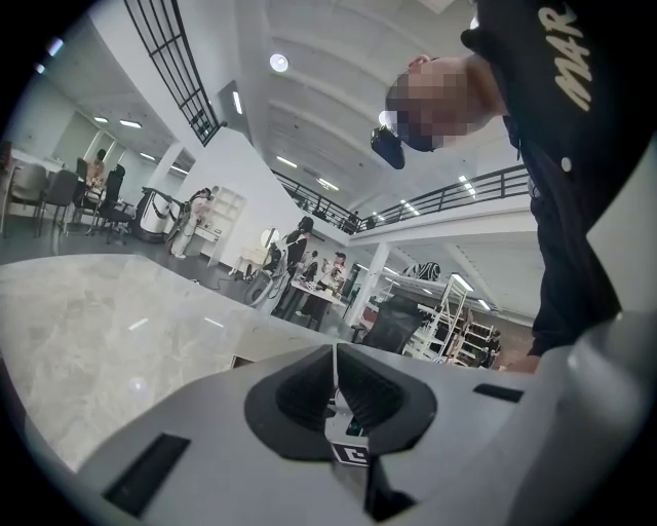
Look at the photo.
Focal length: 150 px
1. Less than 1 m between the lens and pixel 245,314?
yes
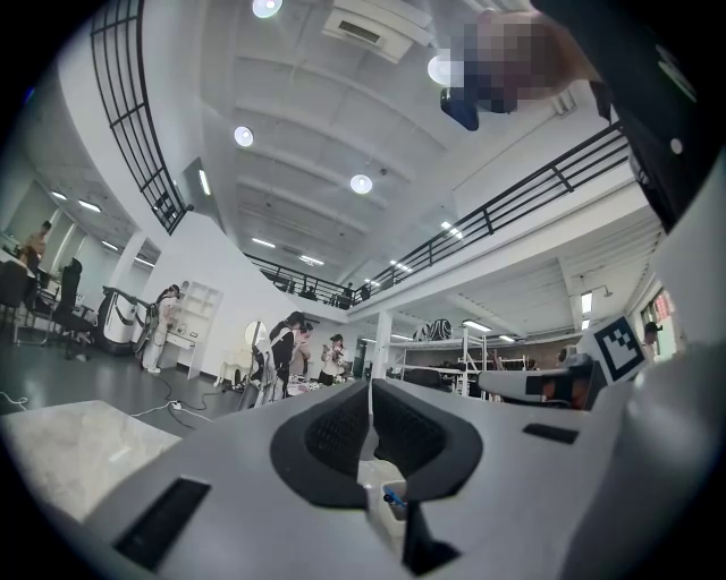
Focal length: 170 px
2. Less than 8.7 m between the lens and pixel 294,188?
yes
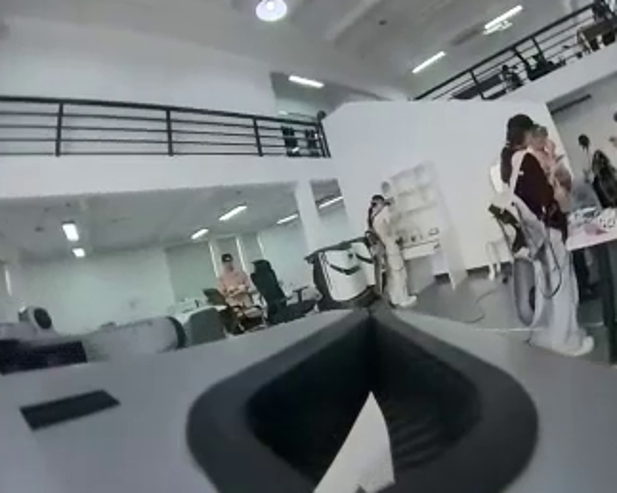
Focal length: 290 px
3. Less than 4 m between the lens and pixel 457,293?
yes
